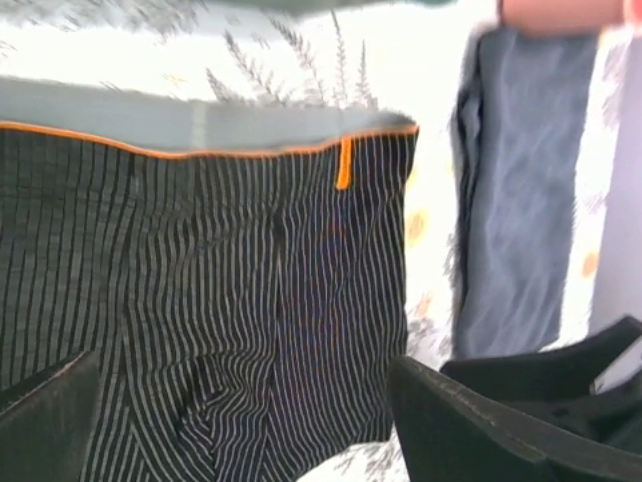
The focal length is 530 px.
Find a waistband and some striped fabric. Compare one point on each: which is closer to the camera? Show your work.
Waistband: at (164, 127), depth ≈ 24.4 cm
Striped fabric: at (228, 281), depth ≈ 28.2 cm
Comparison: 24.4 < 28.2
Closer to the camera: waistband
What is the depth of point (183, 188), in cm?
25.1
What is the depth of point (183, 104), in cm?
24.6
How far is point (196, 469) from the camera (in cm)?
29.5
